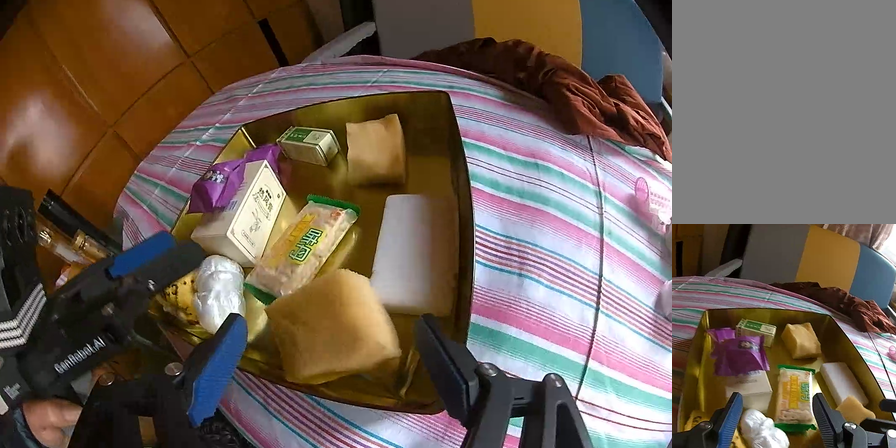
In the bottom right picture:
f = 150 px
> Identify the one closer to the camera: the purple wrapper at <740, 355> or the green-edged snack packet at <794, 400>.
the purple wrapper
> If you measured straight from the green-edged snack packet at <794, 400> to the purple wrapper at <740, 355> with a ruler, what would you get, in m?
0.093 m
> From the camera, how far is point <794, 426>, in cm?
16.2 cm
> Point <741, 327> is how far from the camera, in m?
0.277 m
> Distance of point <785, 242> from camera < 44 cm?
no
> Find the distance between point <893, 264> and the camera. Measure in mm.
910 mm
